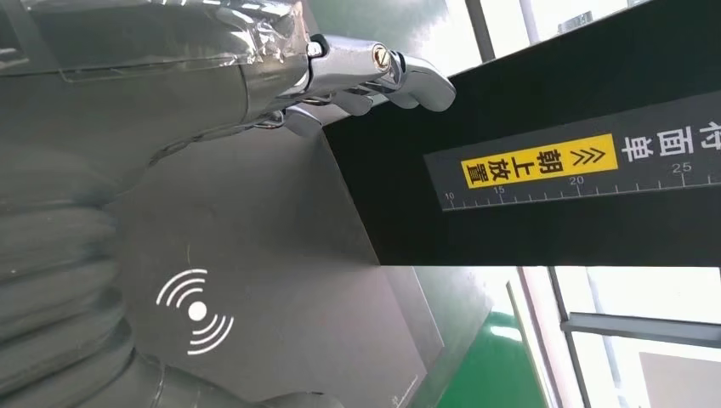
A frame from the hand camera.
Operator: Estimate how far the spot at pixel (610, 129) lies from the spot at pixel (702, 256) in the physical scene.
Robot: 0.082 m
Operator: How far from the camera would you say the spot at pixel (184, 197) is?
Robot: 0.234 m
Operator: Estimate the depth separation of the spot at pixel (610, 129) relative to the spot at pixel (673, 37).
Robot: 0.030 m
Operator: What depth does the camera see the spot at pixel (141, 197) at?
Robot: 0.214 m
